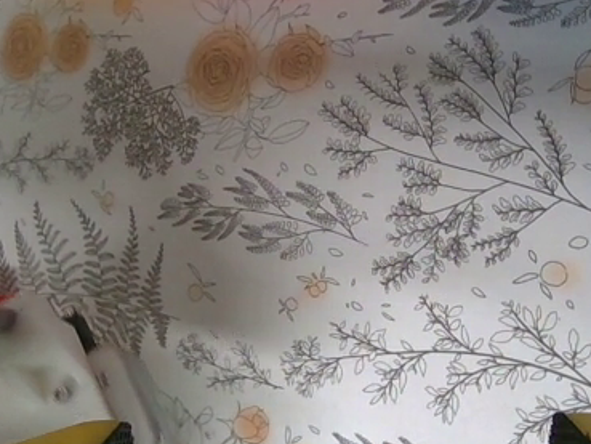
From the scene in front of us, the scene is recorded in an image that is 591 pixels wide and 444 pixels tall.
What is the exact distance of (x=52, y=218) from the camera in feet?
1.147

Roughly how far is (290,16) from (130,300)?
6.22 inches

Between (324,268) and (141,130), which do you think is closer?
(324,268)

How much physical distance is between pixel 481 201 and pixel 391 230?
1.48 inches

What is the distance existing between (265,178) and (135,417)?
0.118m

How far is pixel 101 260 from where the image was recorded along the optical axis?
1.081 feet

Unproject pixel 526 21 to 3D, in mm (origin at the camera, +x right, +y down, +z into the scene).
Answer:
(85, -74, 223)

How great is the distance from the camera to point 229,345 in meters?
0.286

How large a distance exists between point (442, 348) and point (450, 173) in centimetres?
6.6

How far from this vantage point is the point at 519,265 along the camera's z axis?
0.221 metres

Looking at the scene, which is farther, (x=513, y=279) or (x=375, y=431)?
(x=375, y=431)

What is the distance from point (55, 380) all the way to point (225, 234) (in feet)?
0.357

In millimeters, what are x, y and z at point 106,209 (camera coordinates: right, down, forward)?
(-97, -7, 329)

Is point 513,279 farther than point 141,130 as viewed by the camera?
No

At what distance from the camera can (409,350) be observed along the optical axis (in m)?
0.242

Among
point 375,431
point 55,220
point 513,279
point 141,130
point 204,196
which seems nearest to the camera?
point 513,279

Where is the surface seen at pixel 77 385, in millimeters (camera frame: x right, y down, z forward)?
(-67, 51, 198)

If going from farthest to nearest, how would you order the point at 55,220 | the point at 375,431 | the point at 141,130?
the point at 55,220 > the point at 141,130 > the point at 375,431

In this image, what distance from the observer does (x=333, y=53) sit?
26.4cm

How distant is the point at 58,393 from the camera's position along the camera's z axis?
19.9cm

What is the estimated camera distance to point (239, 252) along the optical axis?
0.285m

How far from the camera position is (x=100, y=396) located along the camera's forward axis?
19.8 centimetres

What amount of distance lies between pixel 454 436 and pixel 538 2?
164mm
